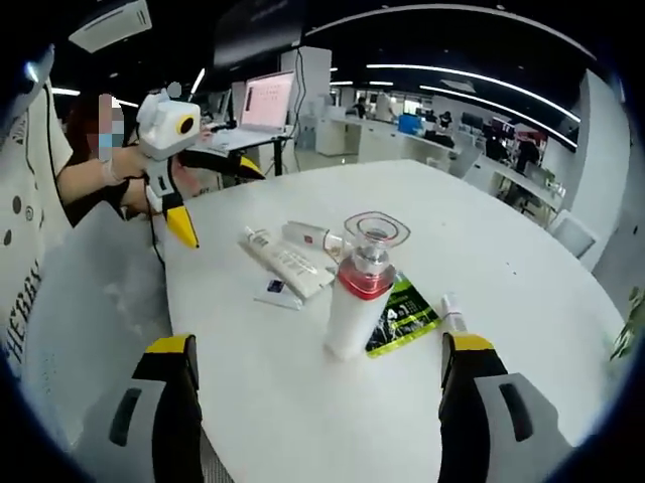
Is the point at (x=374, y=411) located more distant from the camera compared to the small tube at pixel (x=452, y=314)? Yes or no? No
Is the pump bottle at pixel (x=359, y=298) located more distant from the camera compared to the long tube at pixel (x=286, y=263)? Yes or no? No
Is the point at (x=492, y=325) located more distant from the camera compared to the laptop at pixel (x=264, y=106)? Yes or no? No
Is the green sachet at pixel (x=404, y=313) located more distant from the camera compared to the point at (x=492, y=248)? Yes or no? No
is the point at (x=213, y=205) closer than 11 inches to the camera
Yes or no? No
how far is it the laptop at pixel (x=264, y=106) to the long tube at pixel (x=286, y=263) Somewhere around 68.7 centimetres.
